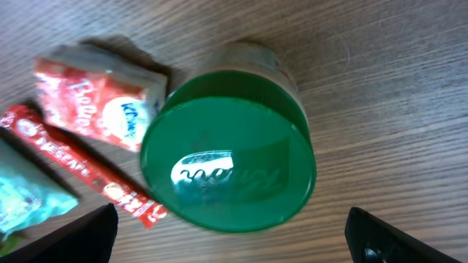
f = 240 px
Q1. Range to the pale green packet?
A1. Close to 21.7 centimeters.

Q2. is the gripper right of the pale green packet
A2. yes

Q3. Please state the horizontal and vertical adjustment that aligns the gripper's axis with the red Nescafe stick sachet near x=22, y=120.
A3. It needs 16.6 centimeters to the left and 0.1 centimeters up.

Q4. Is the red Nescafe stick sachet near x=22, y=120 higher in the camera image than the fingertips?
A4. Yes.

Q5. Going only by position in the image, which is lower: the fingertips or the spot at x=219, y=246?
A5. The spot at x=219, y=246 is lower in the image.

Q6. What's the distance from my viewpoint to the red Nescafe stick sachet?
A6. The depth is 18.5 centimeters.

